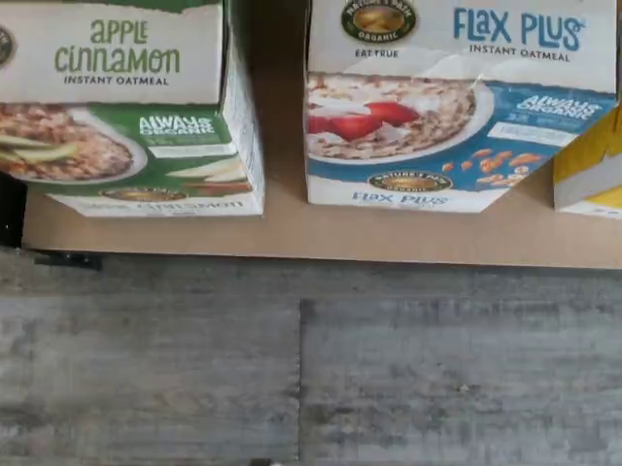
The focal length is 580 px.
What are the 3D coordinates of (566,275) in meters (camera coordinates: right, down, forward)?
(0.209, 0.027, 0.498)

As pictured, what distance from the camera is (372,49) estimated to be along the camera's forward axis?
0.229 metres

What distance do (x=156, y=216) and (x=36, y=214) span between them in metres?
0.089

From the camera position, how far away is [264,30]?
0.442 metres

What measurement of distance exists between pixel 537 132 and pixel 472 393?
284 millimetres

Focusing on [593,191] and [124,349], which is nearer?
[593,191]

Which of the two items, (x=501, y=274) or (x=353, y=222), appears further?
(x=501, y=274)

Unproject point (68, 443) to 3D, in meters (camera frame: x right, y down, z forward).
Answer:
(-0.207, 0.165, 0.488)

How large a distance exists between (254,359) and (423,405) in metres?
0.146

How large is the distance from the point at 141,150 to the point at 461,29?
0.477 feet

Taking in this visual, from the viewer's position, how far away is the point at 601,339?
1.625 feet

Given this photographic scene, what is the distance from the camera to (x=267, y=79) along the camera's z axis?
438 mm

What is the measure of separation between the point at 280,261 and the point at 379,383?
0.435 feet

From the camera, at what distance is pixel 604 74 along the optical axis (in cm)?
23.1

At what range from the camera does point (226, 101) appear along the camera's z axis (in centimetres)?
23.5

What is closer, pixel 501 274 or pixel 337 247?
pixel 337 247

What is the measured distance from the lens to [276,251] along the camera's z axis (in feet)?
1.398

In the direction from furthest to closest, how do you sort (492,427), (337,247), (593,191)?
(492,427), (337,247), (593,191)

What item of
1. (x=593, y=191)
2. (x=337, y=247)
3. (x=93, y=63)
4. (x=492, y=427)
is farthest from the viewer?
(x=492, y=427)

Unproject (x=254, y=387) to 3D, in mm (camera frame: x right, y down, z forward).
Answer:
(-55, 121, 491)

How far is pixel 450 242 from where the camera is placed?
430mm

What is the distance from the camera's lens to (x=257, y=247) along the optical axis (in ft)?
1.399

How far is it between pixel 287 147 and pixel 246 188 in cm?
10.1
